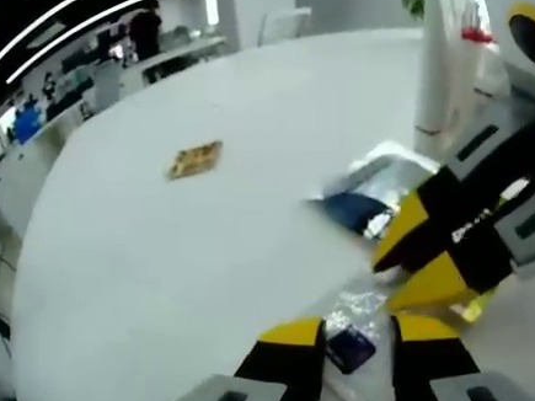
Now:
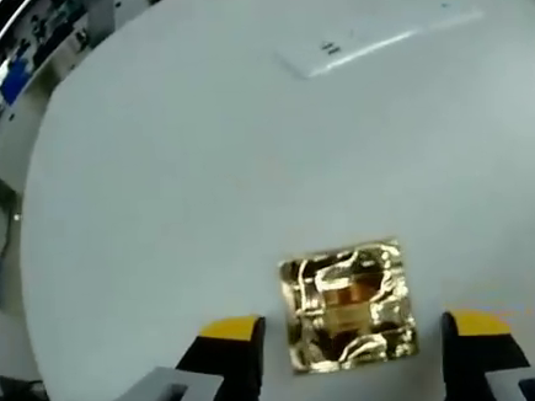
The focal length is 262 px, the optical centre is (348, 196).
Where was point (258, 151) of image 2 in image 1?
[187, 129]
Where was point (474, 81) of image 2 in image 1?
[298, 94]
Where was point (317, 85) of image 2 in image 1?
[220, 109]
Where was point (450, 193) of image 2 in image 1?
[254, 127]
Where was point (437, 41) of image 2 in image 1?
[290, 84]
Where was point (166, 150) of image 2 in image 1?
[151, 135]
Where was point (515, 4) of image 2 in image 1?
[387, 56]
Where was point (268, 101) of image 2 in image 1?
[198, 116]
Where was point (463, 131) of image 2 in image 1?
[275, 110]
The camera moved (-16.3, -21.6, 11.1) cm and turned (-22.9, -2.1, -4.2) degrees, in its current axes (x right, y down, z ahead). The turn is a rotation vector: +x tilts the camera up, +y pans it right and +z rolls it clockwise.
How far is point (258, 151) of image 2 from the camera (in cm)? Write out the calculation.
Match in image 1: (187, 129)
Lens distortion: too large to triangulate
Depth by eye ≈ 16.6 cm
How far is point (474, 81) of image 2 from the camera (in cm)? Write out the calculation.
Match in image 1: (298, 94)
Lens distortion: too large to triangulate
Depth by eye ≈ 19.7 cm
